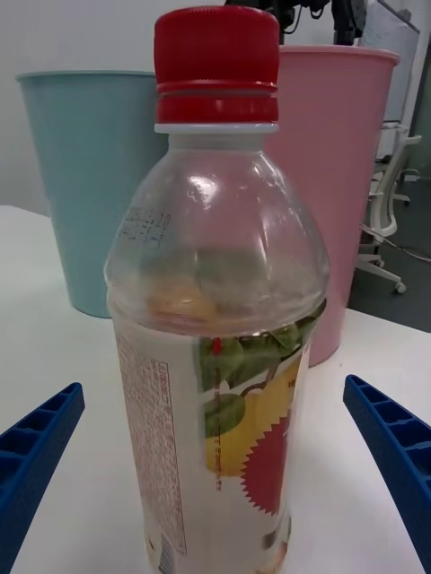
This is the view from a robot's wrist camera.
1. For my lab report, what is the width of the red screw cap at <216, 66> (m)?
~0.029 metres
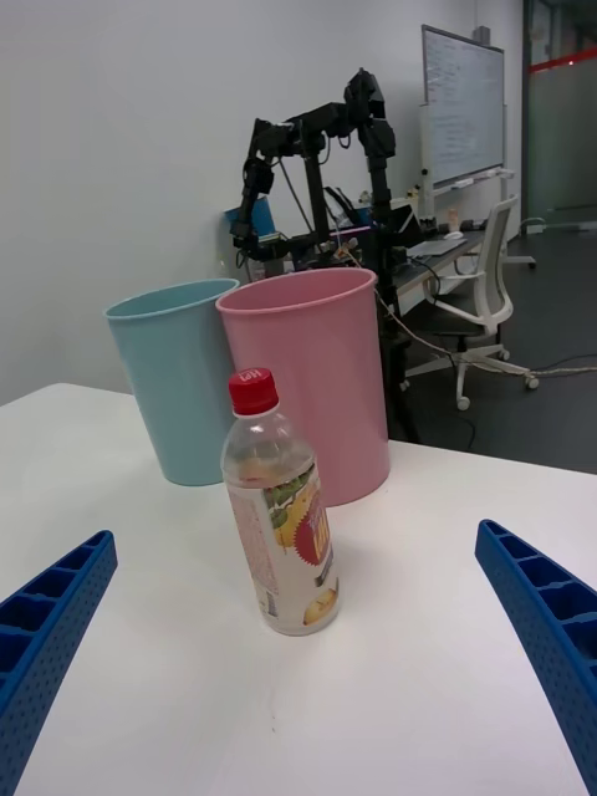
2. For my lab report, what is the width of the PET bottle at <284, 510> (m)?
~0.064 metres
